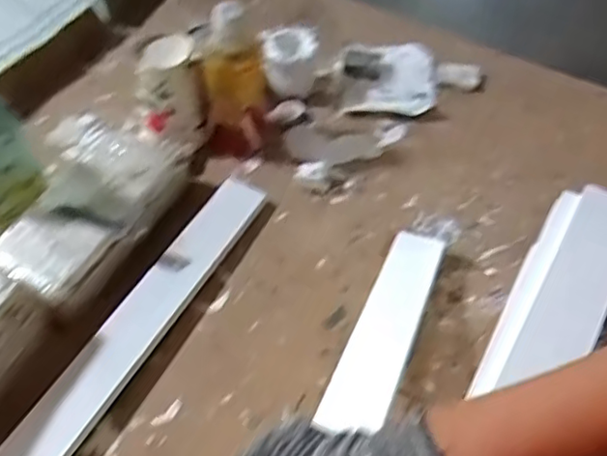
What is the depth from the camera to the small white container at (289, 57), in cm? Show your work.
Edge pixels: (288, 26), (288, 97)
True size across the view ≈ 9.0 cm
Apparent size = 97 - 26 = 71 px
Focal length ≈ 620 px
Depth = focal length · true size / apparent size = 620 · 9.0 / 71 = 78.6 cm
